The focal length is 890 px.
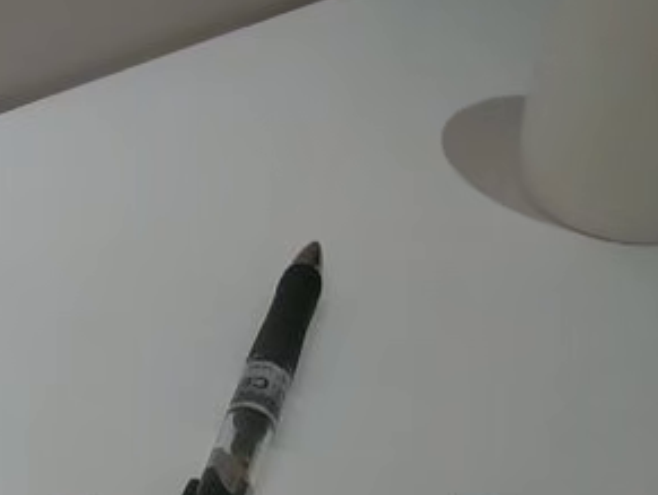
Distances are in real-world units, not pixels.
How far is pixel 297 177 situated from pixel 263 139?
0.082ft

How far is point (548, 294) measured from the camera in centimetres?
24.7

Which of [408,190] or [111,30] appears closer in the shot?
[408,190]

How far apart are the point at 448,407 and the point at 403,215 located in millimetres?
78

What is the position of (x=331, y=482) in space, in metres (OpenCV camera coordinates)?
(0.001, 0.049, 0.184)

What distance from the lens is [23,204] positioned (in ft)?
0.821

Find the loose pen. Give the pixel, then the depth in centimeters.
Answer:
(247, 428), 18.4 centimeters

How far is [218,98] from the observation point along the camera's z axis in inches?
12.45

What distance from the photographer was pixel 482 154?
0.305 m

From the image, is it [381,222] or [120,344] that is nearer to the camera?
[120,344]

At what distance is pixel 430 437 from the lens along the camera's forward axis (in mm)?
198

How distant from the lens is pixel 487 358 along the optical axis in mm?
222

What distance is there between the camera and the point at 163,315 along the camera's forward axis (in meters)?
0.220

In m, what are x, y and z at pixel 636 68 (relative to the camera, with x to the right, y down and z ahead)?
(0.083, -0.048, 0.257)

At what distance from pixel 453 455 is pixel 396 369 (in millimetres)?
28

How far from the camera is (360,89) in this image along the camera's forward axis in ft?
1.093

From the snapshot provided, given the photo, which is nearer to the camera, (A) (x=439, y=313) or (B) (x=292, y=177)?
(A) (x=439, y=313)

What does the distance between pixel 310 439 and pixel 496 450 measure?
0.041 m
